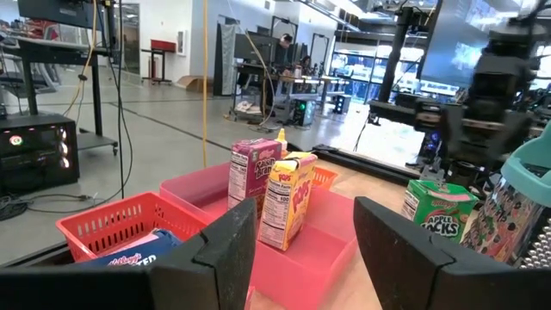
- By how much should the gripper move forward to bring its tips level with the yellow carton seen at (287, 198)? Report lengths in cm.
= 21.1
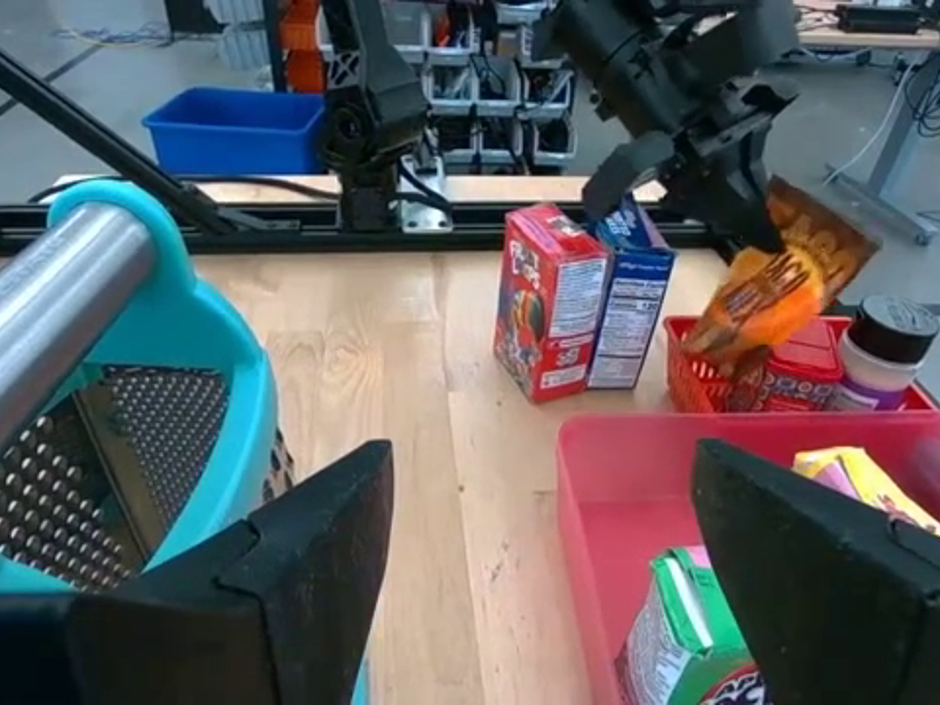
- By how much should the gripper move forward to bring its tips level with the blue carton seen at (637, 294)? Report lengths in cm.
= 31.8
